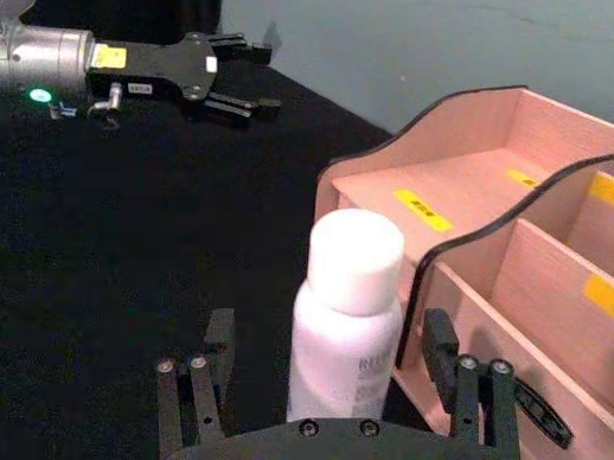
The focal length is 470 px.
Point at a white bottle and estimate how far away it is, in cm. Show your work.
Position in the image: (349, 314)
Edges: (294, 313), (402, 320)
Size in pixels = √((402 − 294)² + (320 − 313)²) = 108 px
Actual size ≈ 4.3 cm
Depth = focal length × actual size ÷ size in pixels = 470 × 4.3 ÷ 108 = 18.7 cm
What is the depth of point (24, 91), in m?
0.351
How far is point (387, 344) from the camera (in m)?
0.179
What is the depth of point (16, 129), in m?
0.557
